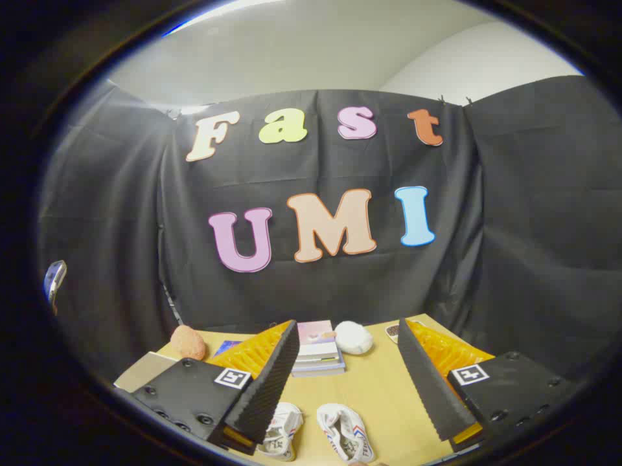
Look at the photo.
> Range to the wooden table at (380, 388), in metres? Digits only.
0.400
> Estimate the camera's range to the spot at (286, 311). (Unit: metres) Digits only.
0.967
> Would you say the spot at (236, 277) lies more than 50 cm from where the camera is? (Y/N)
Y
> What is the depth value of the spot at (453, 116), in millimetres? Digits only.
966
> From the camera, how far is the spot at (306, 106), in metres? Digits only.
0.989
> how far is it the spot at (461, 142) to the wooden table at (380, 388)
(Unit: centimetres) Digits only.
146.8
